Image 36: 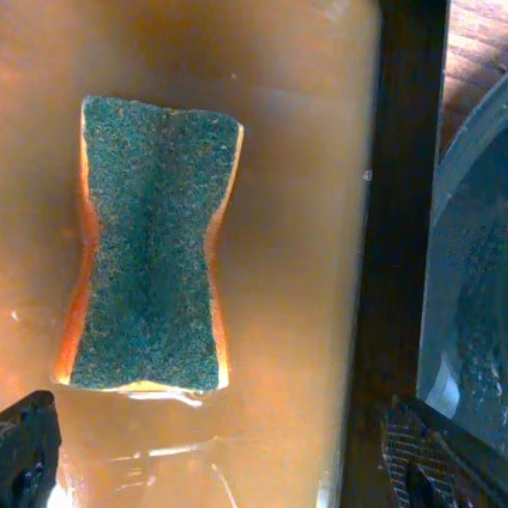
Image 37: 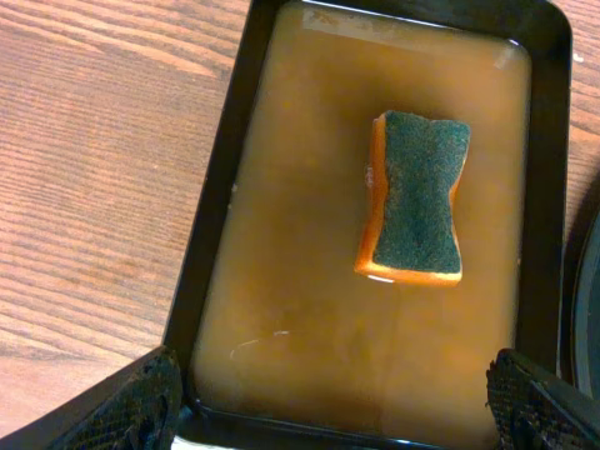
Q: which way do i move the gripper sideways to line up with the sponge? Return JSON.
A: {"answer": "right"}
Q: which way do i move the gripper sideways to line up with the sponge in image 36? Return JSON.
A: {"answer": "left"}
